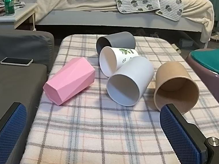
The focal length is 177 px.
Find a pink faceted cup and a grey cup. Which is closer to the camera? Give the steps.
Pink faceted cup: at (69, 85), depth ~ 32.1 cm
Grey cup: at (116, 42), depth ~ 46.8 cm
Comparison: 32.1 < 46.8
Answer: pink faceted cup
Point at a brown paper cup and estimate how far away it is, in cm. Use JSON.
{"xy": [175, 86], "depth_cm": 35.4}
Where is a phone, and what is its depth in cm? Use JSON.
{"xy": [17, 61], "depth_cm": 85.0}
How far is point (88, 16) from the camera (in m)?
1.535
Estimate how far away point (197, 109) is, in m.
0.312
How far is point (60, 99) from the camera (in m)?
0.310
